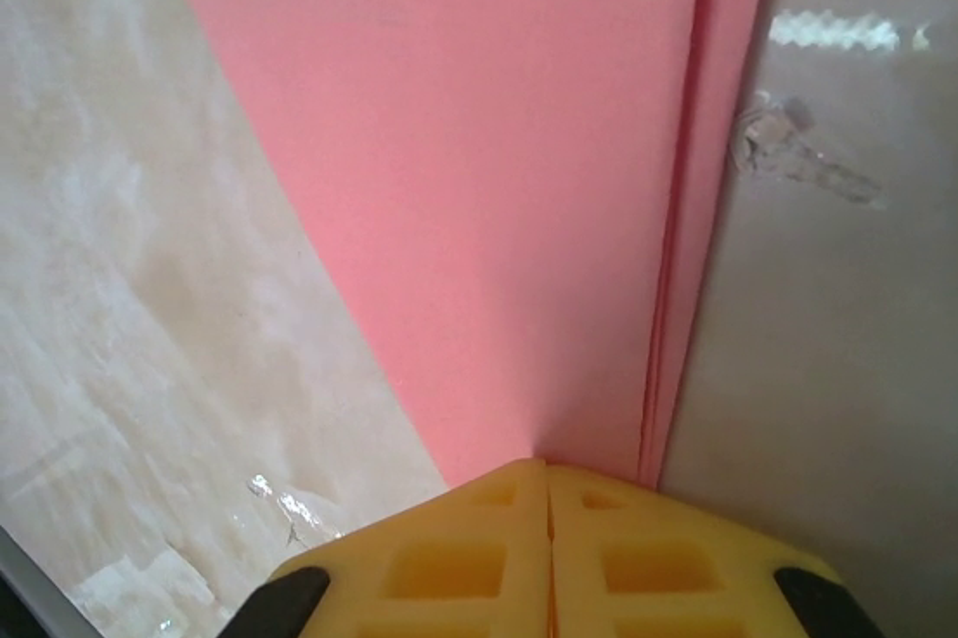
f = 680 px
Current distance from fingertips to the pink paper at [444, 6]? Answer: ~2.6 inches.
